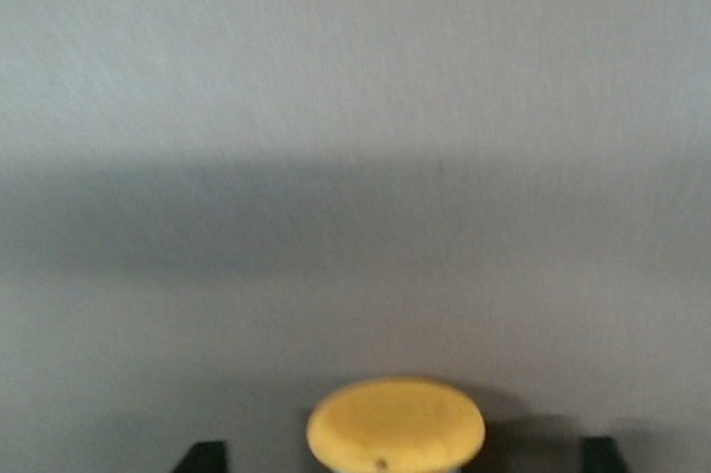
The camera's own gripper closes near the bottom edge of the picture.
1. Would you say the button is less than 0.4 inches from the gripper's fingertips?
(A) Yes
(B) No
(B) No
